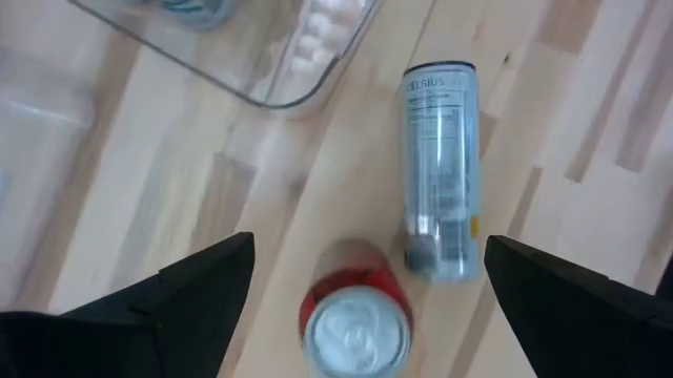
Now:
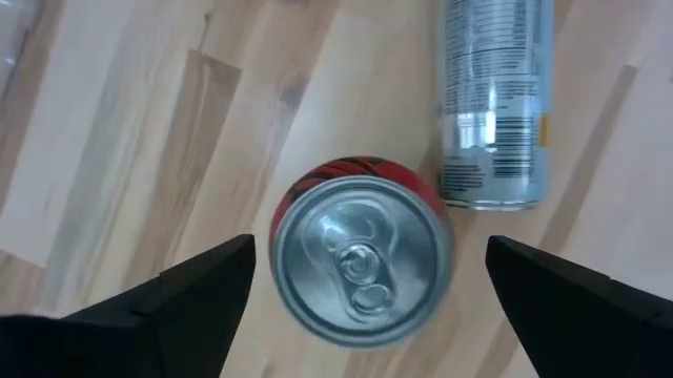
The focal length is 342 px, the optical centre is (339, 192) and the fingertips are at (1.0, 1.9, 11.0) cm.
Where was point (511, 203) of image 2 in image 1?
[453, 277]
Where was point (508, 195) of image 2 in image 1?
[451, 272]
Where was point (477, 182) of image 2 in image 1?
[431, 260]
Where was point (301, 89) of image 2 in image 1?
[302, 184]
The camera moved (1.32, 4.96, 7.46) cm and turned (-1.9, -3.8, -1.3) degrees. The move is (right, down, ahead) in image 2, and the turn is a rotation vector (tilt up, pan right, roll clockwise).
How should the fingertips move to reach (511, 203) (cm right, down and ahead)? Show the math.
Same point in image 1: (453, 277)
Lens distortion: small
Corrected for the turn = (453, 277) rotated by (1.9, 3.8, 1.3) degrees = (476, 270)
Shift in y = 270 - 203 = 67 px
Pixels from centre = 270 - 192 = 78 px
Depth = (focal length * move down - pixels from centre * move ahead) / shift = (342 * 4.96 - 78 * 7.46) / 67 = (1696.32 - 581.88) / 67 = 1114.44 / 67 = 16.6 cm
Right of the camera = (x - centre x) * depth / focal length = (511 - 339) * 16.6 / 342 = 8.3 cm
Down from the camera = (y - centre y) * depth / focal length = (203 - 192) * 16.6 / 342 = 0.5 cm
From the fingertips = (right, down, depth) - fingertips = (8.3, 0.5, 16.6) - (1.0, 1.9, 11.0) = (7.3, -1.4, 5.6) cm
If I closed now, would that point be between the fingertips? no
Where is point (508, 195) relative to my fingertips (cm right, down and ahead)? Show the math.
Same point in image 1: (451, 272)
Lens distortion: small
Corrected for the turn = (451, 272) rotated by (1.9, 3.8, 1.3) degrees = (474, 265)
Shift in y = 265 - 195 = 70 px
Pixels from centre = 265 - 192 = 73 px
Depth = (focal length * move down - pixels from centre * move ahead) / shift = (342 * 4.96 - 73 * 7.46) / 70 = (1696.32 - 544.58) / 70 = 1151.74 / 70 = 16.5 cm
Right of the camera = (x - centre x) * depth / focal length = (508 - 339) * 16.5 / 342 = 8.2 cm
Down from the camera = (y - centre y) * depth / focal length = (195 - 192) * 16.5 / 342 = 0.1 cm
From the fingertips = (right, down, depth) - fingertips = (8.2, 0.1, 16.5) - (1.0, 1.9, 11.0) = (7.2, -1.8, 5.5) cm
If I closed now, would that point be between the fingertips? no
